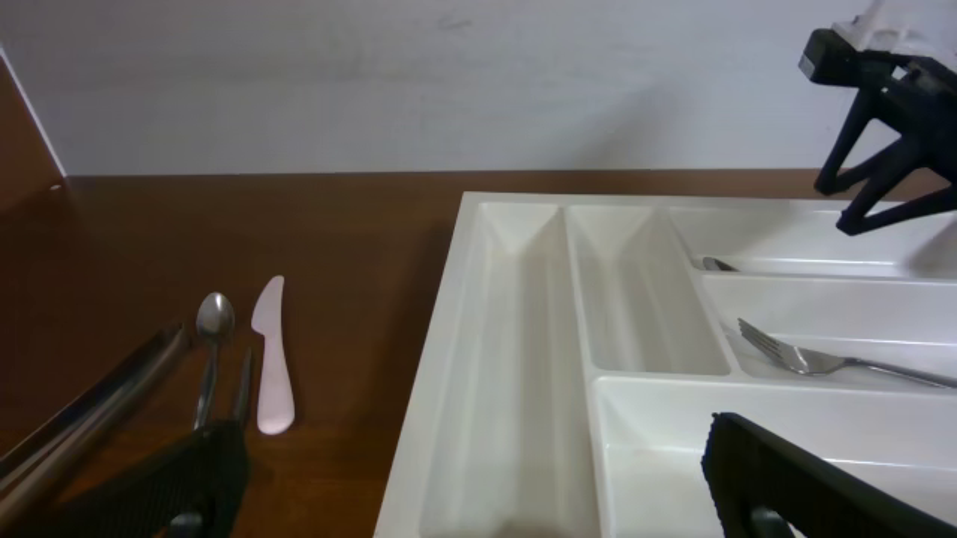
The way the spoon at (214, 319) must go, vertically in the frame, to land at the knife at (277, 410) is down.
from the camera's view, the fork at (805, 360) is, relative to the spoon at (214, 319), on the right.
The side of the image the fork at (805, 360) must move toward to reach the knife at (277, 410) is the left.
